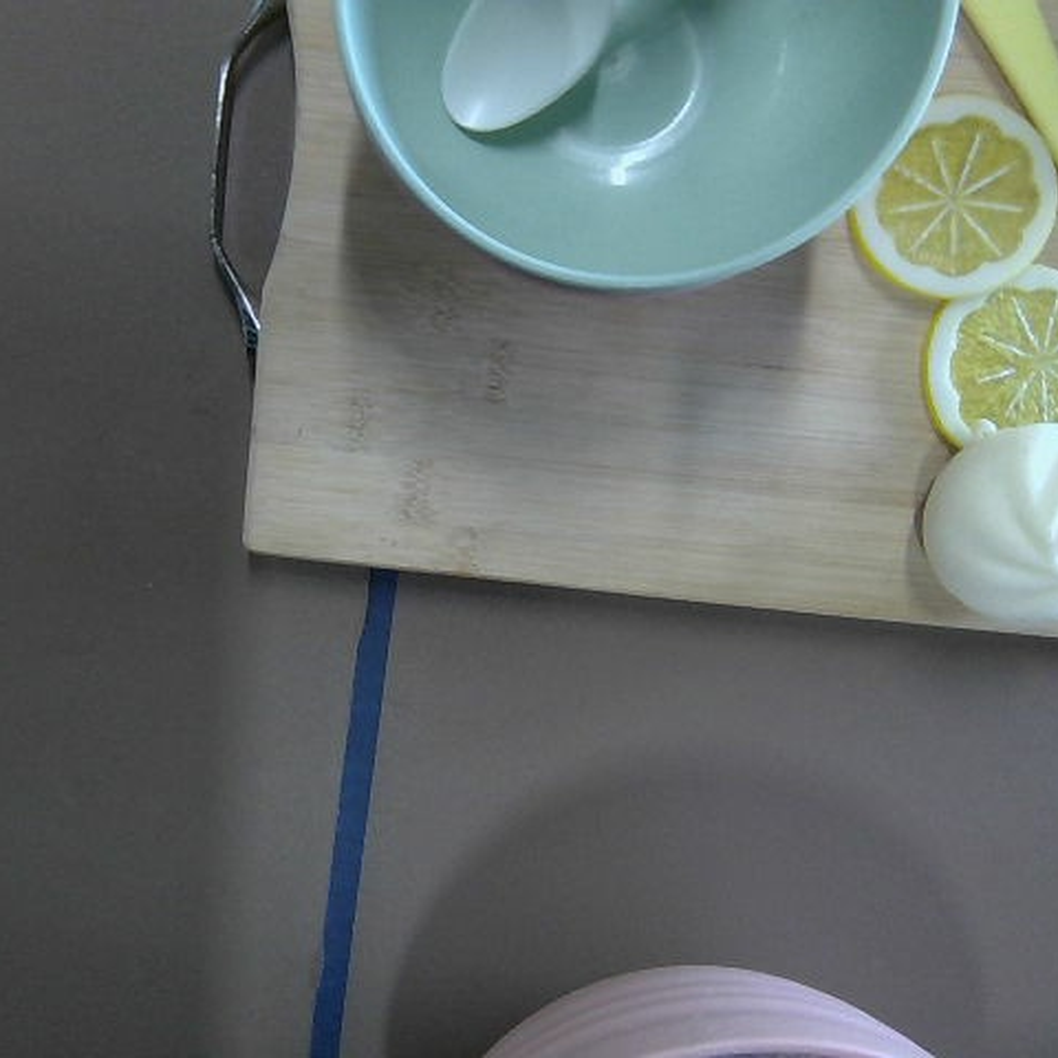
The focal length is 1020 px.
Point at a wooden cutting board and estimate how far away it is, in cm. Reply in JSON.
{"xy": [466, 417], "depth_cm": 30.6}
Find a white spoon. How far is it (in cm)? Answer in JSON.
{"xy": [519, 54], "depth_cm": 26.4}
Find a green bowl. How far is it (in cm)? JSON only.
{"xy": [730, 126], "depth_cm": 26.8}
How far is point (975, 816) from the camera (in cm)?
33.4
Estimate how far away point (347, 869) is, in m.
0.335
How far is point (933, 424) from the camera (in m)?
0.310
